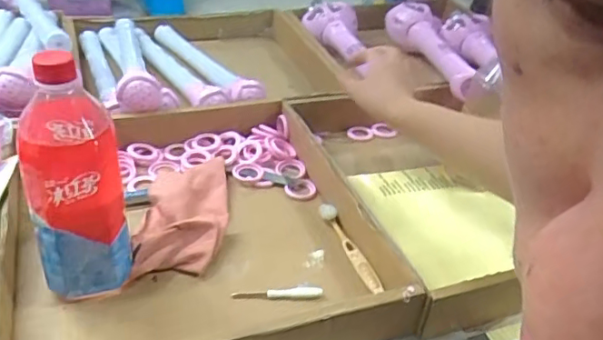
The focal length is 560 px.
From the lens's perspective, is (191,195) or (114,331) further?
(191,195)

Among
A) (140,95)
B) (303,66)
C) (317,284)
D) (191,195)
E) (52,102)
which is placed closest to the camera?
(52,102)

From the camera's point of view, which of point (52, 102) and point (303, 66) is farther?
point (303, 66)

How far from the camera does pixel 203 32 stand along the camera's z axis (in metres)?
1.040

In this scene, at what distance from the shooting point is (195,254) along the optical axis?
55.7 centimetres

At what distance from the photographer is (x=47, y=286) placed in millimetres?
516

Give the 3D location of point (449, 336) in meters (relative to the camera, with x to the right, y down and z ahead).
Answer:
(0.136, 0.153, 0.517)

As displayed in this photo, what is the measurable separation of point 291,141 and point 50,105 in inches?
13.17

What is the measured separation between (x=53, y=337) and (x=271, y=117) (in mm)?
398

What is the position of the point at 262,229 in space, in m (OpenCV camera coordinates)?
(-0.042, 0.065, 0.617)

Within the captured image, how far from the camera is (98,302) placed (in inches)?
20.33

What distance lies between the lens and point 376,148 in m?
0.784

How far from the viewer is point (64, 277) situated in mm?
489

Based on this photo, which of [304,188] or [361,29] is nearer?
[304,188]

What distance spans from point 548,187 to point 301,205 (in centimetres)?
56.2

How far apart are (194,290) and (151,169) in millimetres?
209

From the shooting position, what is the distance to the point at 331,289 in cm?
54.8

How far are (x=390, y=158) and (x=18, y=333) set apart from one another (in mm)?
486

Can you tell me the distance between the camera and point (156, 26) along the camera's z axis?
100.1 centimetres

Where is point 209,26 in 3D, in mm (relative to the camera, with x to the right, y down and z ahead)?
(-170, -265, 1040)

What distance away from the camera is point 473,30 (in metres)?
0.974

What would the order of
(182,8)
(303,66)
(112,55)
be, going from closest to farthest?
(112,55) → (303,66) → (182,8)

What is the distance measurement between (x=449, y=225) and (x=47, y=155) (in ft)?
1.388
